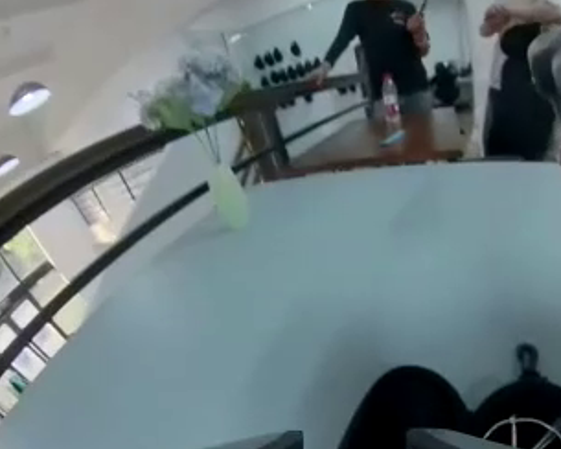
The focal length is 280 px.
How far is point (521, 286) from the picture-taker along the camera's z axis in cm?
19.2

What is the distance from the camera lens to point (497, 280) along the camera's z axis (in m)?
0.21

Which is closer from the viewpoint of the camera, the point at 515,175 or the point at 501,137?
the point at 515,175

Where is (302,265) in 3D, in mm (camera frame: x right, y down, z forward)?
(27, 52, 352)

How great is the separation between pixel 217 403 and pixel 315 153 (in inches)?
40.20

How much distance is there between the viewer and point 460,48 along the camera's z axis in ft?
11.83

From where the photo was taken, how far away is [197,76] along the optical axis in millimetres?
393

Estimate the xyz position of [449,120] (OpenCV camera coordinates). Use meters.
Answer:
(0.685, -0.481, 1.056)

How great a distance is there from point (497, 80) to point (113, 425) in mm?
1641

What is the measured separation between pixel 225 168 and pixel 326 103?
405.1 centimetres

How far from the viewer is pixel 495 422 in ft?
0.32

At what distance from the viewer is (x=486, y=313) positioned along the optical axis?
0.606 feet

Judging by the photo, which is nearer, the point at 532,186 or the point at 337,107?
the point at 532,186

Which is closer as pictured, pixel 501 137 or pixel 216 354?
pixel 216 354

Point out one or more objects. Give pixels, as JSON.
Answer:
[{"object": "dark case", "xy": [387, 433]}]

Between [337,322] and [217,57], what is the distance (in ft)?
1.26

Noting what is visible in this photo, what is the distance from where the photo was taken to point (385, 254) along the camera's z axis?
310 millimetres

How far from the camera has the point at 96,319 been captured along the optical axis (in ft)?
1.45
